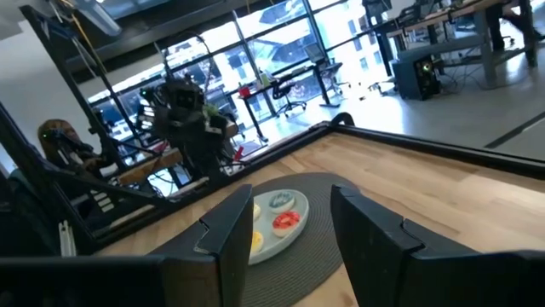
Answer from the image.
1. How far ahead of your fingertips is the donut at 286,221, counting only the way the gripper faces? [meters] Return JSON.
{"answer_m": 0.275}
